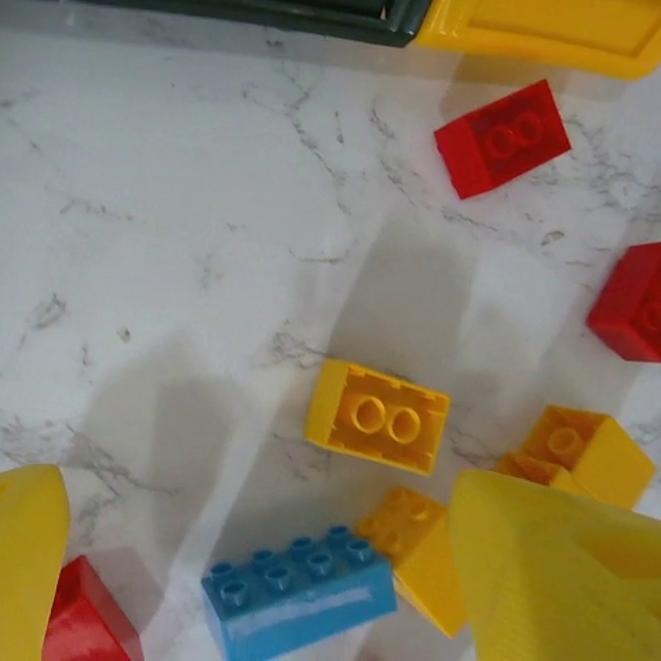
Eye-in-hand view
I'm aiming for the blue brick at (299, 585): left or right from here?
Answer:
right
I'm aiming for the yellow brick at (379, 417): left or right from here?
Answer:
right
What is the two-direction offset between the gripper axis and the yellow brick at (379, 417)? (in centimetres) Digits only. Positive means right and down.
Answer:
[4.4, 5.5]
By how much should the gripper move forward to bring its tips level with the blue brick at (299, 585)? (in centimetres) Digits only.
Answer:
4.8
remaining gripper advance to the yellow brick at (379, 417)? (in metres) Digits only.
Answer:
0.090
